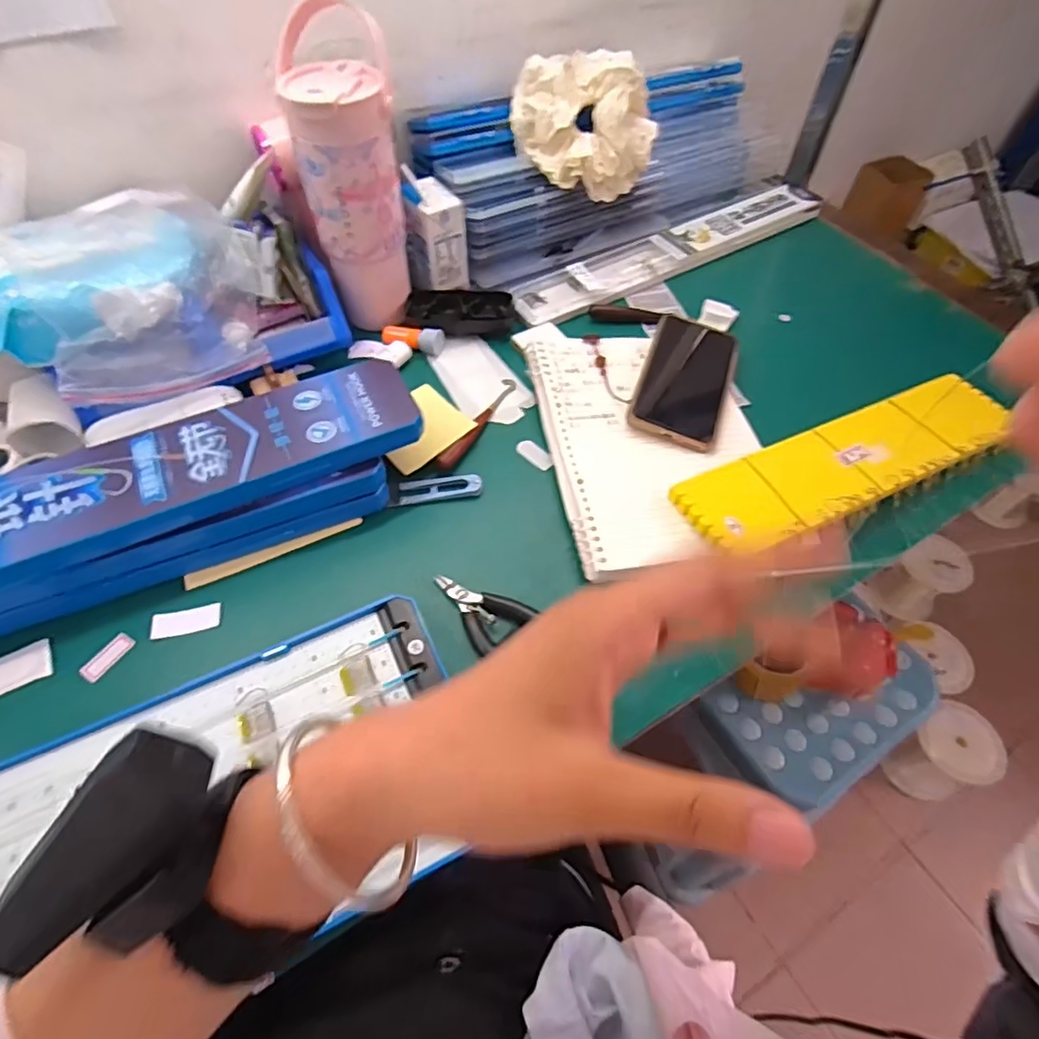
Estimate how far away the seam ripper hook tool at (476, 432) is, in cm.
54.4
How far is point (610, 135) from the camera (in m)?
0.582
